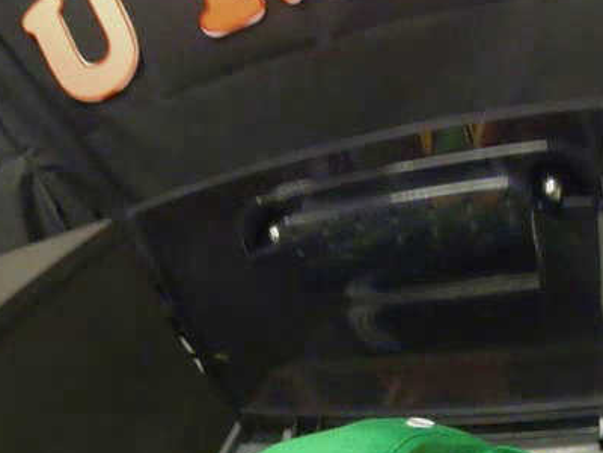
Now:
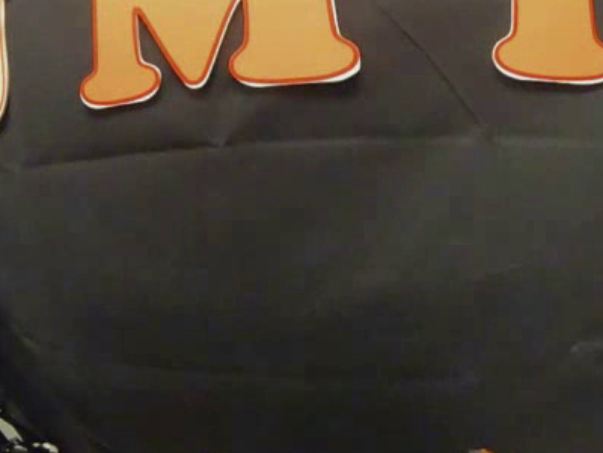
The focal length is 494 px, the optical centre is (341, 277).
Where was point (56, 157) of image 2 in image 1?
[194, 81]
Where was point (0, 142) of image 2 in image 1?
[141, 83]
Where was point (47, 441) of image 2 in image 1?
[218, 351]
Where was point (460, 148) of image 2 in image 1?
[526, 8]
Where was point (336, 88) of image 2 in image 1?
out of view
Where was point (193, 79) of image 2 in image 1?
out of view
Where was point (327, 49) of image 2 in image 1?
out of view
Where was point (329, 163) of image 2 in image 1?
[422, 39]
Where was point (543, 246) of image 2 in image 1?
out of view
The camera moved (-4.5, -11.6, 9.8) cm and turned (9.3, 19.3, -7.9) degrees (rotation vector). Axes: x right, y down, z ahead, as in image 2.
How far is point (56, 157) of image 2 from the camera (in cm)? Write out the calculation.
In image 1: (194, 81)
Lens distortion: too large to triangulate
Depth ≈ 62.4 cm
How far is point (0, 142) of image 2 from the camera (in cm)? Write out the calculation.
In image 1: (141, 83)
Lens distortion: too large to triangulate
Depth ≈ 63.4 cm
